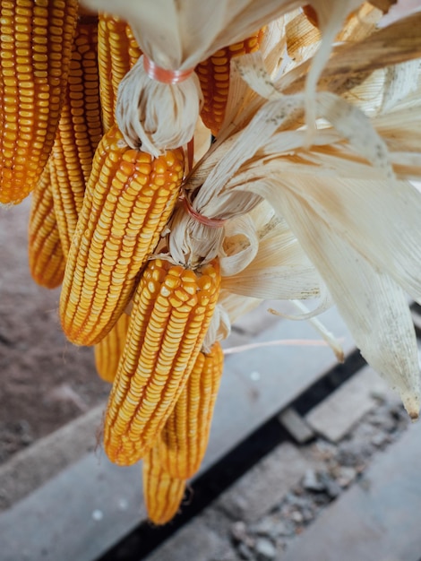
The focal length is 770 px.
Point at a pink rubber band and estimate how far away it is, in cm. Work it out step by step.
Pixel: (165, 73)
Endpoints: (143, 67), (188, 77)
Span in the image = √((188 − 143)² + (77 − 67)²) = 46 px
Real span ≈ 2.6 cm
Depth = focal length × real span / span in the image = 770 × 2.6 / 46 = 43.5 cm
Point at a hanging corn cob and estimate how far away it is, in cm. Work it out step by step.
Pixel: (77, 130)
Endpoints: (64, 254), (90, 17)
Span in the image = √((90 − 64)² + (254 − 17)²) = 238 px
Real span ≈ 16.6 cm
Depth = focal length × real span / span in the image = 770 × 16.6 / 238 = 53.7 cm
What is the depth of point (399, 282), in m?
0.48
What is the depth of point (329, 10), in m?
0.40
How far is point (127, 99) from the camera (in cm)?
44.7
